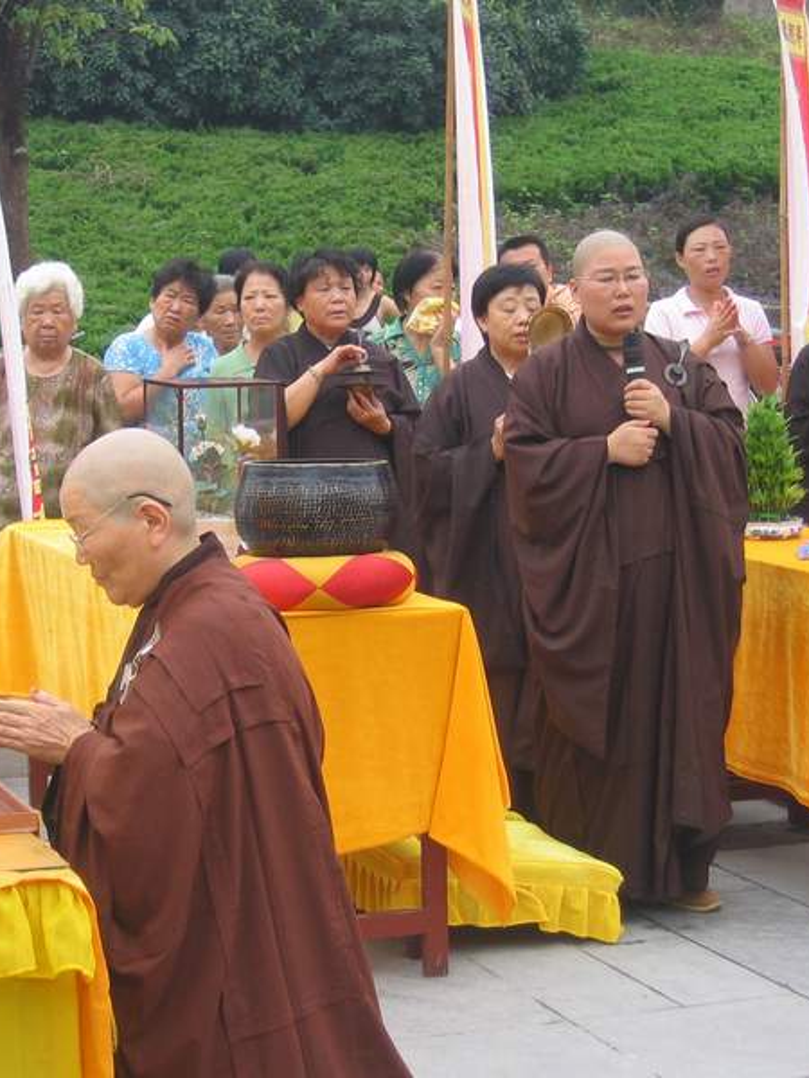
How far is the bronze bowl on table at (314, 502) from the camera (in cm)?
491.0
